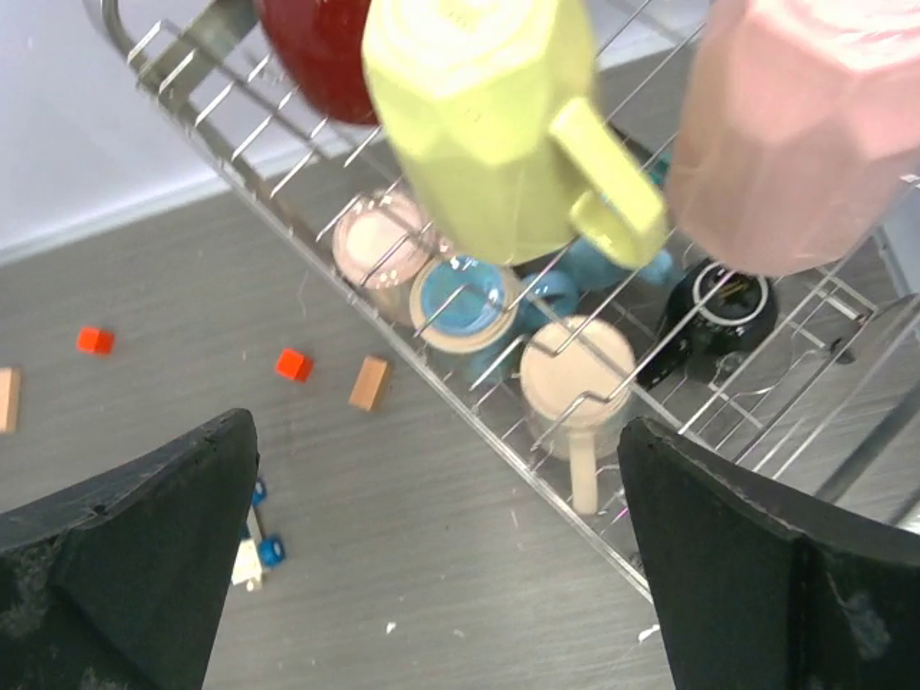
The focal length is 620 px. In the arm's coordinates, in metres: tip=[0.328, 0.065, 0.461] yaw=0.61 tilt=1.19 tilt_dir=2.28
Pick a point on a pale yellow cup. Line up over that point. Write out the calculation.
Pale yellow cup: pixel (521, 168)
Where the gripper would land: (558, 514)
Error right in the image ≈ 0.019 m, ignoring height (the point only appears left of the landing spot because of the viewpoint)
Error up in the image ≈ 0.094 m
Image right, in the arm's axes = (cos(yaw), sin(yaw)) = (cos(0.61), sin(0.61)) = (0.820, 0.573)
Image up, in the arm's axes = (-sin(yaw), cos(yaw)) = (-0.573, 0.820)
Move = error right * image right + error up * image up = 0.019 * (0.820, 0.573) + 0.094 * (-0.573, 0.820) = (-0.038, 0.088) m
Goal = tip + move = (0.328, 0.065) + (-0.038, 0.088) = (0.290, 0.153) m
Length of the move = sqrt((-0.038)^2 + 0.088^2) = 0.096 m
Lined up already (within 0.02 m)? 0.096 >= 0.02, so no
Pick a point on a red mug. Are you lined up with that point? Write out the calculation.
Red mug: pixel (314, 29)
Where the gripper would land: (558, 514)
Error right in the image ≈ -0.069 m
Error up in the image ≈ 0.187 m
Image right, in the arm's axes = (cos(yaw), sin(yaw)) = (cos(0.61), sin(0.61)) = (0.820, 0.573)
Image up, in the arm's axes = (-sin(yaw), cos(yaw)) = (-0.573, 0.820)
Move = error right * image right + error up * image up = -0.069 * (0.820, 0.573) + 0.187 * (-0.573, 0.820) = (-0.164, 0.114) m
Goal = tip + move = (0.328, 0.065) + (-0.164, 0.114) = (0.164, 0.179) m
Length of the move = sqrt((-0.164)^2 + 0.114^2) = 0.200 m
Lined up (within 0.02 m)? 0.200 >= 0.02, so no
